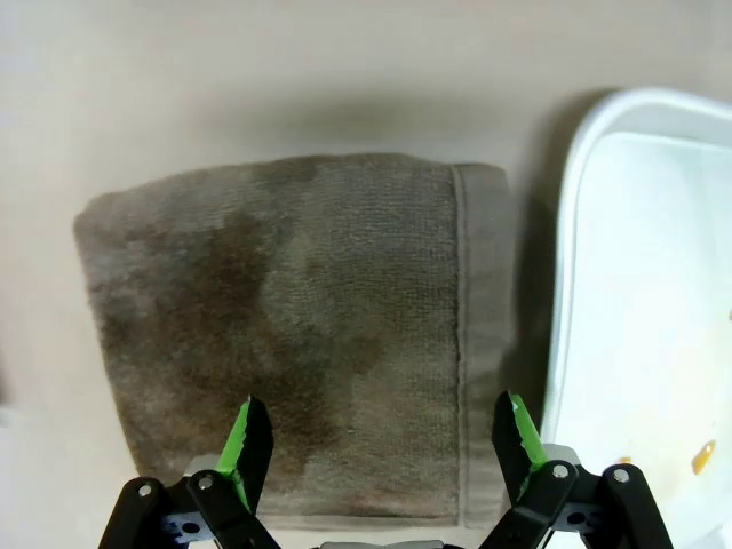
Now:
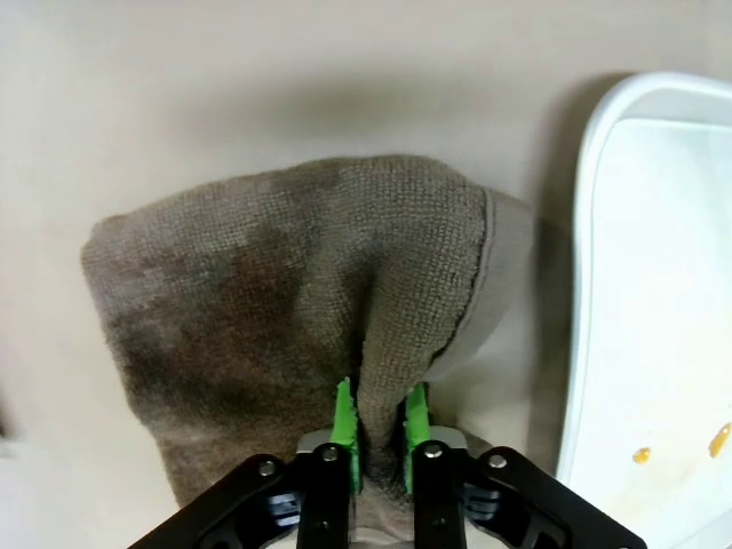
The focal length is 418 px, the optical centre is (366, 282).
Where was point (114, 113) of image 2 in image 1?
[116, 99]
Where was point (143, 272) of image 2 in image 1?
[126, 244]
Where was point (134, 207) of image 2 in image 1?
[125, 186]
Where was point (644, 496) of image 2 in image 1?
hidden
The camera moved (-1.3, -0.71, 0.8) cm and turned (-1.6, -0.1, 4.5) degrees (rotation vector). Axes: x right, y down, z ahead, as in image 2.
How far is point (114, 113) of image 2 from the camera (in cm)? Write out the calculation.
Same point in image 1: (116, 99)
Lens distortion: too large to triangulate
Depth by eye ≈ 12.6 cm
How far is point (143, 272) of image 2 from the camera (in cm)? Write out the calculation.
Same point in image 1: (126, 244)
Lens distortion: too large to triangulate
Depth by eye ≈ 13.3 cm
